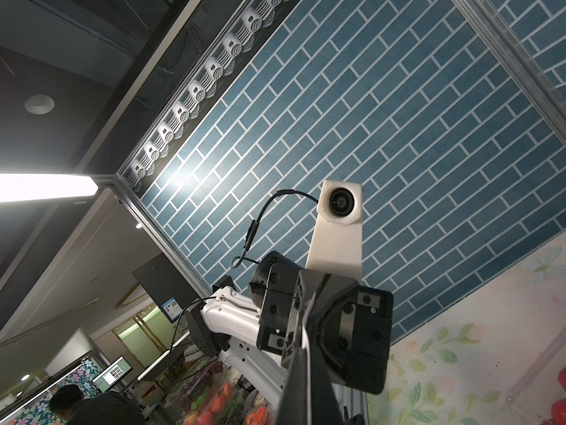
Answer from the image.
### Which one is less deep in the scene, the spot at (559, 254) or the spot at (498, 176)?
the spot at (559, 254)

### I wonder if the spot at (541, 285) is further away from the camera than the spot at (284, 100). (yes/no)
no

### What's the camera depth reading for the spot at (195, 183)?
0.794m

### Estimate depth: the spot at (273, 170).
0.720m

